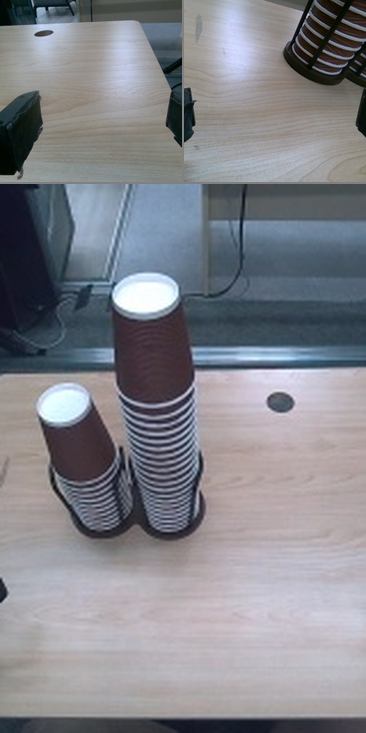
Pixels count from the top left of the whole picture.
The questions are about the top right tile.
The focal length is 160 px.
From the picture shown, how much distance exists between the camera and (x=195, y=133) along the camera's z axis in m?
0.12

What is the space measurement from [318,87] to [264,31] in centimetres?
15.5

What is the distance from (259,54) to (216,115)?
0.433ft

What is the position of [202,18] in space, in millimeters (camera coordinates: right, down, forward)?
(-120, -120, 260)

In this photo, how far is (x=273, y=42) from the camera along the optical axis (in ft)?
0.96

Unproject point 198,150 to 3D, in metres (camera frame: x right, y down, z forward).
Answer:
(-0.055, 0.043, 0.114)

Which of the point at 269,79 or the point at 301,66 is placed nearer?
the point at 269,79

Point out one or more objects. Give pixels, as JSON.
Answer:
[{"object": "black wire holder", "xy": [331, 32]}]

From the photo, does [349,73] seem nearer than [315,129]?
No

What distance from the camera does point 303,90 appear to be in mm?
220

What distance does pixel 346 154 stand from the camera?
16.9 centimetres

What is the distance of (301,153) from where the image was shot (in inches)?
5.83

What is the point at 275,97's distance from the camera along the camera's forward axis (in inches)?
7.41

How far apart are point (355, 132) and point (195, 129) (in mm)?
173

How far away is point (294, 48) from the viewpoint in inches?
10.14

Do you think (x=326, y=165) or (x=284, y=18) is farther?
(x=284, y=18)

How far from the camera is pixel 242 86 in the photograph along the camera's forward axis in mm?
180

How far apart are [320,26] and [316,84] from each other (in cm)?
7.8
